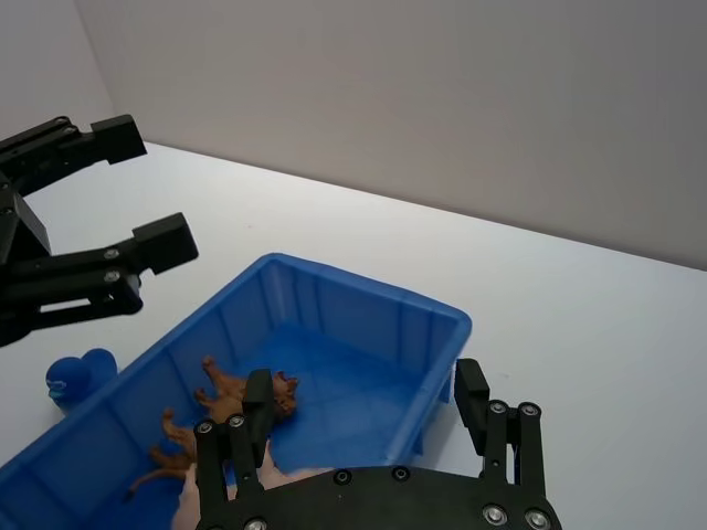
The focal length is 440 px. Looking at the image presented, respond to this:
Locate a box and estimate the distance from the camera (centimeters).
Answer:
(365, 290), 32.1 centimeters

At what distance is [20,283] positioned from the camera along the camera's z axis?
0.472 ft

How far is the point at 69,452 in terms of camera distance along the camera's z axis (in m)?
0.244

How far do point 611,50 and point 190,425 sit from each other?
458mm

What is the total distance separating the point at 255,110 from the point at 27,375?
42.0 centimetres

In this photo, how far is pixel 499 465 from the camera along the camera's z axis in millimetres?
133

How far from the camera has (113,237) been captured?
0.534 metres

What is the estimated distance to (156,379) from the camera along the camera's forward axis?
0.933 feet

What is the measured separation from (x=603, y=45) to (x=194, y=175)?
1.763 ft

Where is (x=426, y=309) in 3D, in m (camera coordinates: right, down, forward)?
(0.052, 0.030, 0.300)

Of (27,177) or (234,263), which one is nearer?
(27,177)

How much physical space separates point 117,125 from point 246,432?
149 millimetres

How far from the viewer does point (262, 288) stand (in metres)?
0.358

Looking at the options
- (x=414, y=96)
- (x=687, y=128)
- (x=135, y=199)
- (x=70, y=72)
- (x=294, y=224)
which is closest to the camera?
(x=687, y=128)

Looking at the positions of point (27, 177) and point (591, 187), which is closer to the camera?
point (27, 177)

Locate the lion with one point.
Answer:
[227, 398]

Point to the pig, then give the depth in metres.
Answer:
(188, 498), 0.242 metres

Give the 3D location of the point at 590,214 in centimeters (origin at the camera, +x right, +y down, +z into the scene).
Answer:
(25.0, -5.3, 45.3)

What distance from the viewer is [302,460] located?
0.292 meters

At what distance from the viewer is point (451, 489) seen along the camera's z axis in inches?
4.21
